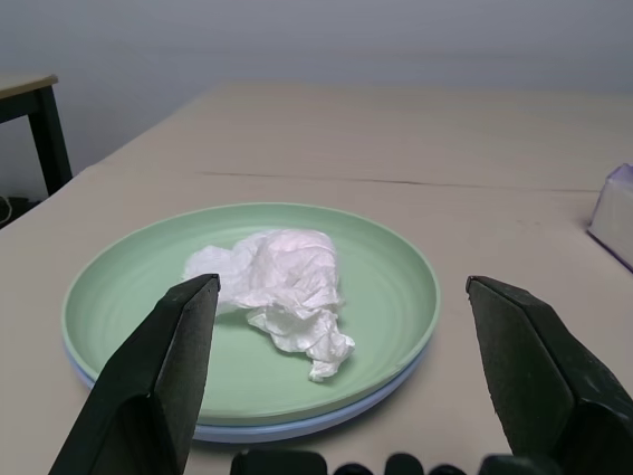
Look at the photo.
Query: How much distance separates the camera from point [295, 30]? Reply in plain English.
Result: In this image, the depth of point [295, 30] is roughly 1.306 m.
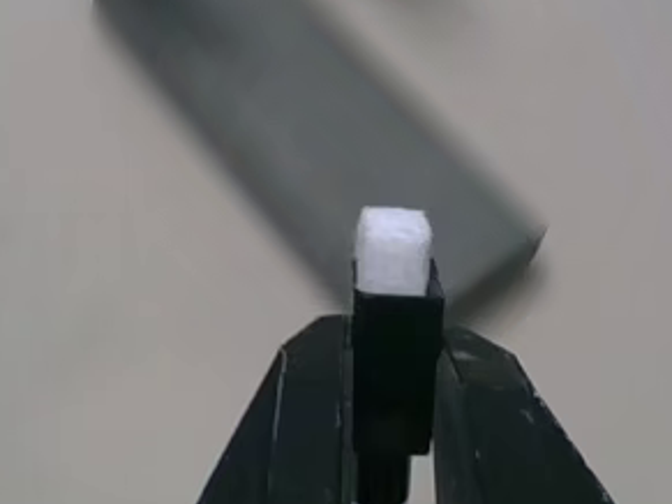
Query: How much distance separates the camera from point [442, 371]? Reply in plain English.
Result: In this image, the depth of point [442, 371] is roughly 0.116 m.
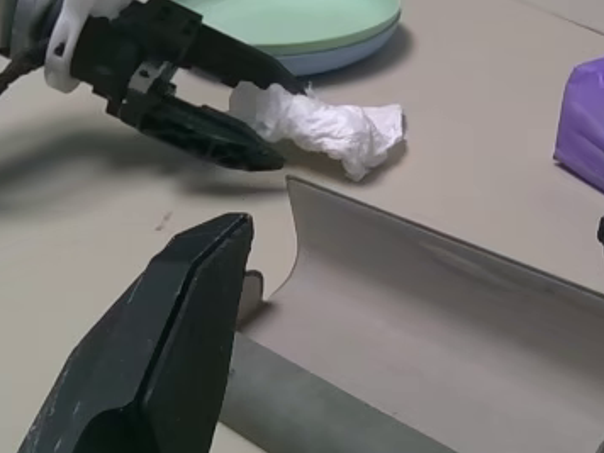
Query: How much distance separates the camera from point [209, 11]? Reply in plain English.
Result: In this image, the depth of point [209, 11] is roughly 0.558 m.
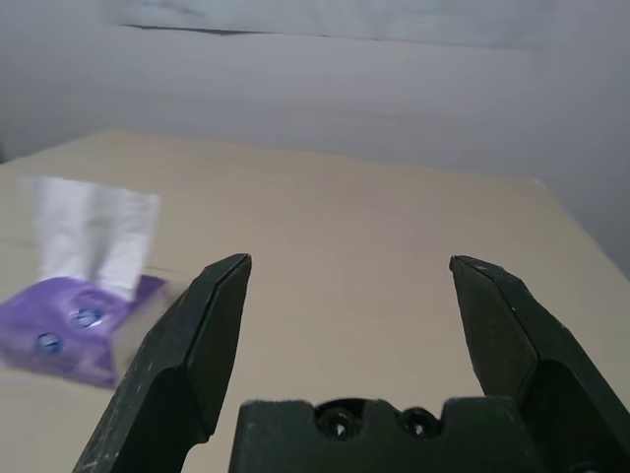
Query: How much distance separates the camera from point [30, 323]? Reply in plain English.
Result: In this image, the depth of point [30, 323] is roughly 0.330 m.
